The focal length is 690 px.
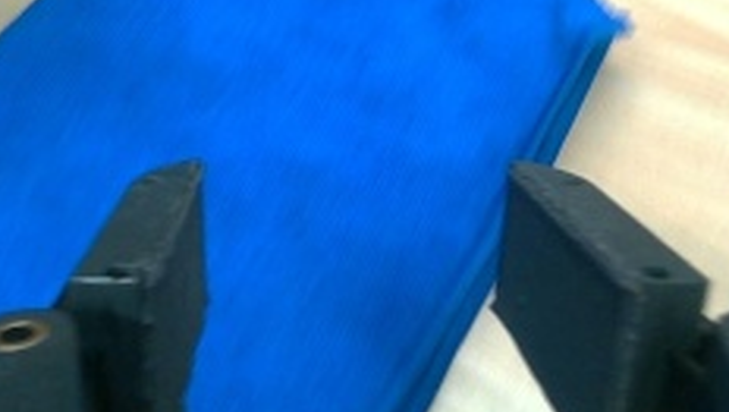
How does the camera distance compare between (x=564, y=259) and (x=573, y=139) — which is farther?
(x=573, y=139)

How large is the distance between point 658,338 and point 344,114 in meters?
0.118

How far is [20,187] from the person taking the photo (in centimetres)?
16.8

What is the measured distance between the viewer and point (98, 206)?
166mm

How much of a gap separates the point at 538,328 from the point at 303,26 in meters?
0.129

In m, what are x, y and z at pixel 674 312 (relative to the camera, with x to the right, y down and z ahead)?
(0.031, 0.011, 0.073)

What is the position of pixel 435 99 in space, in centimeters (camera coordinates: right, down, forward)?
(1.8, -2.8, 18.2)

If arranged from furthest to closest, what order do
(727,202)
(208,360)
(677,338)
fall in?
(727,202), (208,360), (677,338)

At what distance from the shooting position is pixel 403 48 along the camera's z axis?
189 millimetres

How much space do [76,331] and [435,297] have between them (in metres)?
0.102

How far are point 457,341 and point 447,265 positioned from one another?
1.7 cm

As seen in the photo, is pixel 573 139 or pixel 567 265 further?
pixel 573 139

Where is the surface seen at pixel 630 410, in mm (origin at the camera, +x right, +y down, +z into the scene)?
(27, 21, 75)

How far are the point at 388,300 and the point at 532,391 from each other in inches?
1.39

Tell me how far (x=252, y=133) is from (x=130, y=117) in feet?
0.113

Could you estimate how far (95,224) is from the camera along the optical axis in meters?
0.163

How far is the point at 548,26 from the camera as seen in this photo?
0.189 m

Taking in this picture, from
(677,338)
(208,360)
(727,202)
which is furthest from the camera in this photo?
(727,202)

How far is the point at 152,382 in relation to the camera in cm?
6.9

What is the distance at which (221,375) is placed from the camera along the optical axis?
148 millimetres

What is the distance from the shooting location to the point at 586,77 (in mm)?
184

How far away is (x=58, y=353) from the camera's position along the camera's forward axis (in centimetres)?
6.0

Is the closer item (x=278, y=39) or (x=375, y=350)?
(x=375, y=350)
